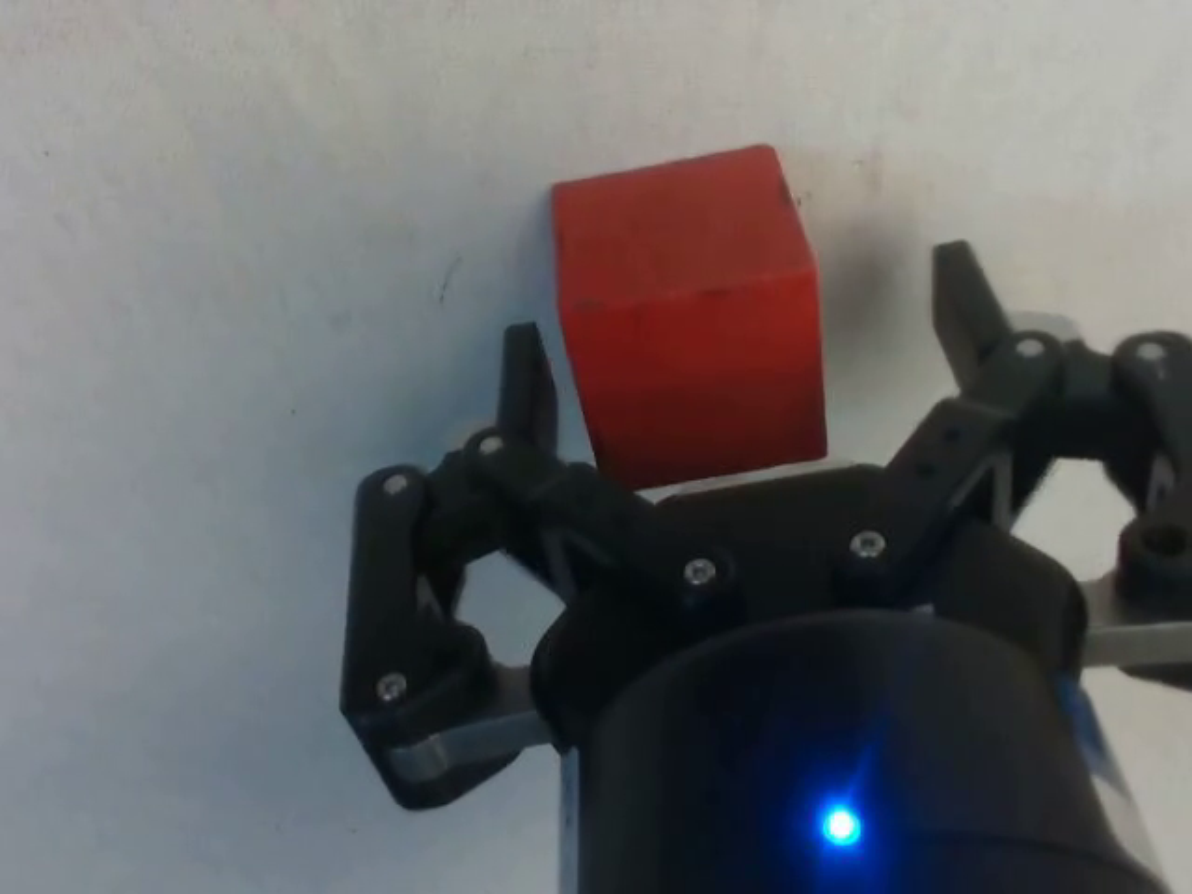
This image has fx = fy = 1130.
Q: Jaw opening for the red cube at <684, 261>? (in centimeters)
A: 4.8cm
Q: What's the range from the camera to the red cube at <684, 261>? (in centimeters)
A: 21.7cm
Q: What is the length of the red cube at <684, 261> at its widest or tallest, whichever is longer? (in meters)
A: 0.067m
